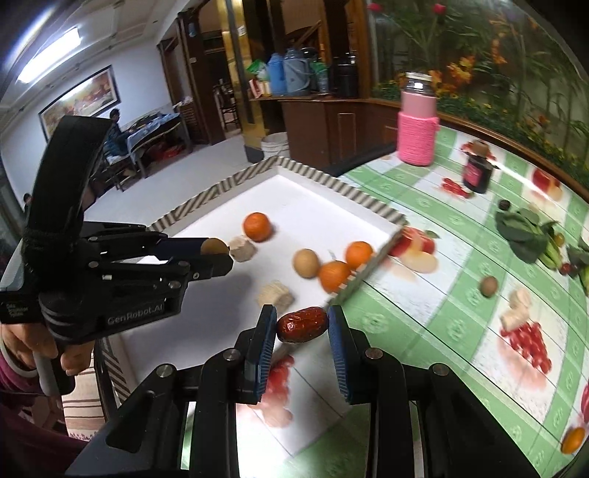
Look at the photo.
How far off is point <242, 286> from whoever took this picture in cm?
21.9

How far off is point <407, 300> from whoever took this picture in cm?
19.6

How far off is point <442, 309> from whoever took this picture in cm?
18.2

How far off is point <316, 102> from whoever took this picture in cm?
117.1

